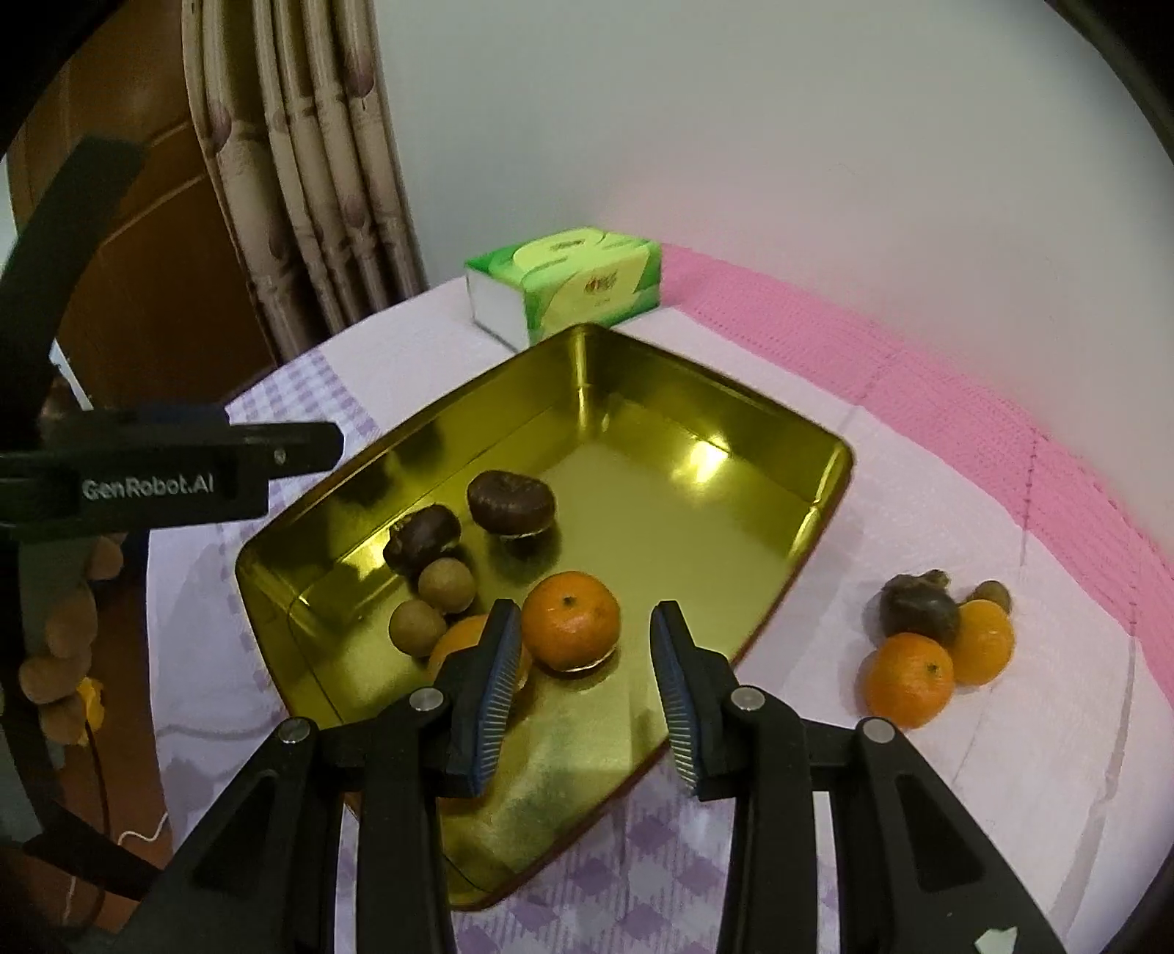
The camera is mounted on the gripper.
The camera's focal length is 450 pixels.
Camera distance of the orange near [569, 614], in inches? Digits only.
6.3

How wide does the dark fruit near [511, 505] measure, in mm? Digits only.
40

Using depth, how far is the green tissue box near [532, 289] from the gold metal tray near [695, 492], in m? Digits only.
0.174

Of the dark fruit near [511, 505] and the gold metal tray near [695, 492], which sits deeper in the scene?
gold metal tray

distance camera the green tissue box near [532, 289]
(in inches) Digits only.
11.1

